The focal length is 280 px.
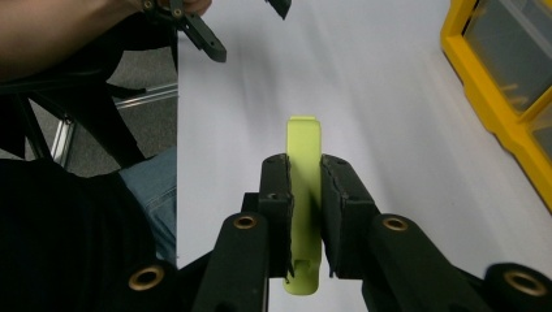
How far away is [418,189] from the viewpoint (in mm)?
261

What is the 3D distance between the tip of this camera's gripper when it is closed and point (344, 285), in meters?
0.163

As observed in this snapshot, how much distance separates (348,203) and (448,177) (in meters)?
0.240

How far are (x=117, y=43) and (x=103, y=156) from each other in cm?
91.7

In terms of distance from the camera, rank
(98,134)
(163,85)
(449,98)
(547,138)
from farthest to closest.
(163,85), (98,134), (449,98), (547,138)

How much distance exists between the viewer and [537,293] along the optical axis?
0.163 feet

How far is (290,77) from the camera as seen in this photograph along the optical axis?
1.166 feet

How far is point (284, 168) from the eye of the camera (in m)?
0.088

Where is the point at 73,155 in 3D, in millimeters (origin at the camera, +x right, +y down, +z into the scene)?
(-859, -2, 1195)

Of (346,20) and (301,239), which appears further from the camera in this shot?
(346,20)

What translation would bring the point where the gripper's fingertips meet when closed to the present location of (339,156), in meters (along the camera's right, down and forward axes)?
(0.056, -0.006, 0.179)

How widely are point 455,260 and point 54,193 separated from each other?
0.435 meters

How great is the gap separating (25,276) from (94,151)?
106.0cm

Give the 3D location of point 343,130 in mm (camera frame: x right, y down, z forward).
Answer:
(73, -27, 306)

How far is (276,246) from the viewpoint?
2.90 inches

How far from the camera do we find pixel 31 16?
31.6 centimetres

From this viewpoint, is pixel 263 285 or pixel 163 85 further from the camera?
pixel 163 85

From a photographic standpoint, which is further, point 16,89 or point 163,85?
point 163,85

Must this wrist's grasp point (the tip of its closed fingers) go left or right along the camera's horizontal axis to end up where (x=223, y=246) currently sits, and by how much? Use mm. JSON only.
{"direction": "left", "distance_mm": 20}

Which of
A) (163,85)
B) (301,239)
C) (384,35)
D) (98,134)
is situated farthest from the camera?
(163,85)

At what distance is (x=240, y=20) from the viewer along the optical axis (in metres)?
0.424

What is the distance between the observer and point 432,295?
4.6 cm

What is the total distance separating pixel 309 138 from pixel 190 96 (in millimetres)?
302

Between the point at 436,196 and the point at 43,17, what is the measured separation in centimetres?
45.5

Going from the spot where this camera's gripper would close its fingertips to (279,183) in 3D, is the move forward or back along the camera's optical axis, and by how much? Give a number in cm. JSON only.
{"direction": "back", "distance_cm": 3.3}

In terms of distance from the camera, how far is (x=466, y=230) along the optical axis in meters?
0.237

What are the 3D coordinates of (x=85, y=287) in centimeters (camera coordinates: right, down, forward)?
(-20.3, 14.1, 30.0)
